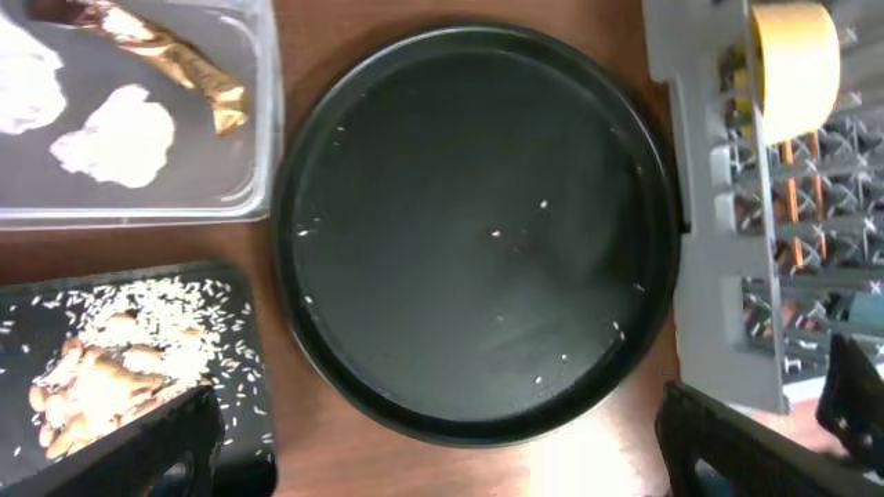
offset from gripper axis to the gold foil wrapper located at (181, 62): Left by 7.6 in and up by 2.1 in
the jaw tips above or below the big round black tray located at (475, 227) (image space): Below
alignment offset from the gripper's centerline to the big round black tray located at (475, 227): Right by 1.1 in and down by 3.4 in
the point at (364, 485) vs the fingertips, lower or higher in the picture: Lower
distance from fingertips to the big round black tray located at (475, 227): 12.2 in
